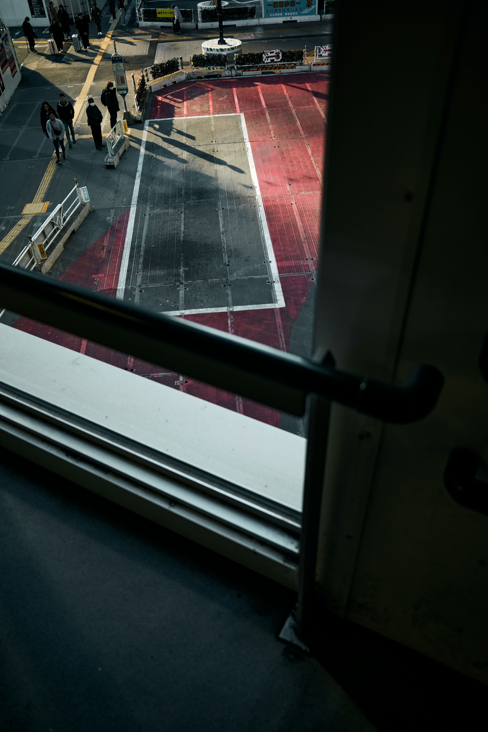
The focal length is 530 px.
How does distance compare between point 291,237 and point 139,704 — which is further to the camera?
point 291,237

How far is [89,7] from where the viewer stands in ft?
83.7

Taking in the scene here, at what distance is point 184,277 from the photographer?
11.3 meters

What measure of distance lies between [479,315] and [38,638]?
61.8 inches

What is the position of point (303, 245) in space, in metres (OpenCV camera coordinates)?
(1.33, -2.71, 11.92)

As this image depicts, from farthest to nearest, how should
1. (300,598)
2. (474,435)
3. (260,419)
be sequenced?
(260,419), (300,598), (474,435)

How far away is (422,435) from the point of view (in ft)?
3.45

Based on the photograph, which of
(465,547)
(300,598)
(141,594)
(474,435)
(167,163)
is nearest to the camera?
(474,435)

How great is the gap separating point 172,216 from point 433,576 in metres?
12.4

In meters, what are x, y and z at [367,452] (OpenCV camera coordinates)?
(0.27, 0.19, 1.14)

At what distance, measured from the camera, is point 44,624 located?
1.66 meters

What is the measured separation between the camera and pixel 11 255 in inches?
450

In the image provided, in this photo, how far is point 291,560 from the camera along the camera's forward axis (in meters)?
1.58

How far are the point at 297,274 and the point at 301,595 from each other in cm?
1020

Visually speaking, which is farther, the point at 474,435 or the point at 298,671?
the point at 298,671

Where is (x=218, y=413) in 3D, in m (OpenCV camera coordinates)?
(-0.09, 0.17, 1.89)

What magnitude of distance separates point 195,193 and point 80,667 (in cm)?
1292

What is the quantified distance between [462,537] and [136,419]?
1111mm

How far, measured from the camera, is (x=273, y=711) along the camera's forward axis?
1445 millimetres

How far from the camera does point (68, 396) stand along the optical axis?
1.94 meters

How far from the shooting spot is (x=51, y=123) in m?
13.4

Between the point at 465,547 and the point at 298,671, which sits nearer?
the point at 465,547

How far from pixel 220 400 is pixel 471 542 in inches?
319
